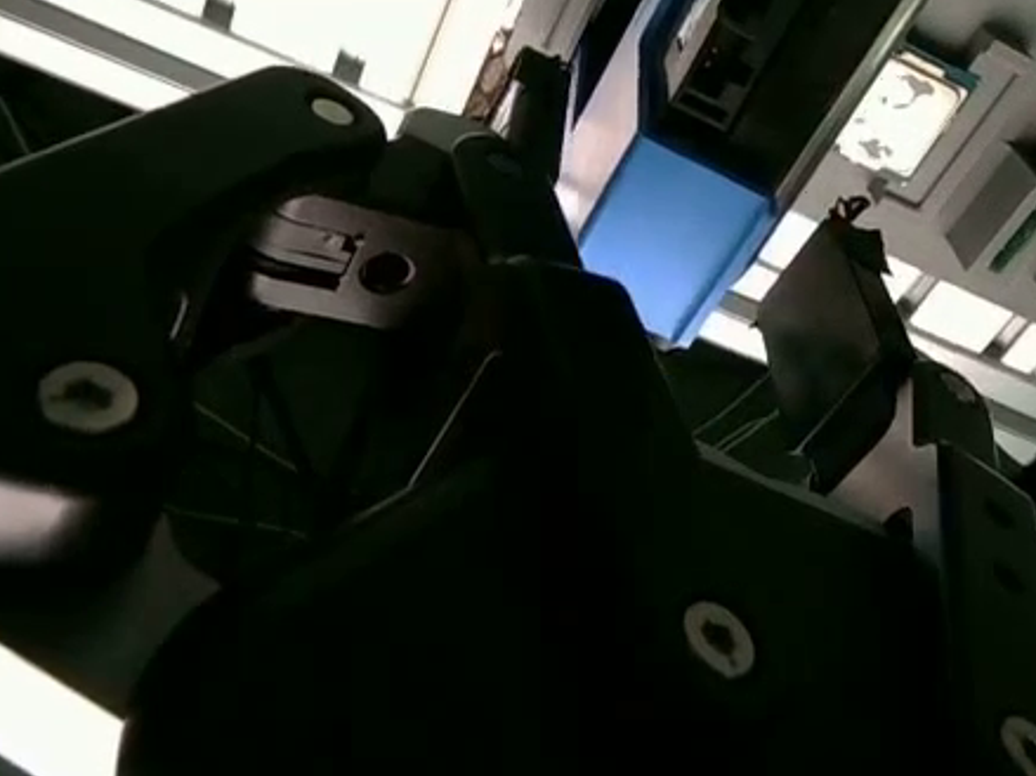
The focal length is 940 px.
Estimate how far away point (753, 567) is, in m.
0.071
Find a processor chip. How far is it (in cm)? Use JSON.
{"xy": [912, 102], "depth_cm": 26.2}
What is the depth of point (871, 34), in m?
0.116
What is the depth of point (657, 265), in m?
0.129
